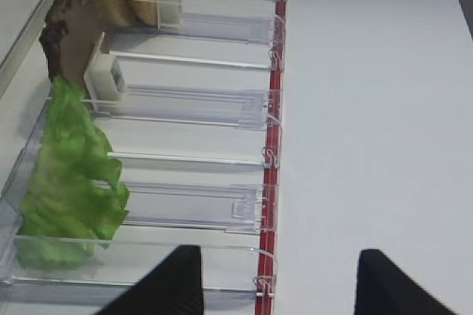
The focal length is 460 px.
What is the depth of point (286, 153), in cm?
37.0
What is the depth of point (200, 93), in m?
0.41
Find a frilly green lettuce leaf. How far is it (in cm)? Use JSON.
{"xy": [71, 185], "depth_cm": 26.6}
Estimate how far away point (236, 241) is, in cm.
32.0
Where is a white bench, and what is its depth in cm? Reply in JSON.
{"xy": [395, 104], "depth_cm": 41.4}
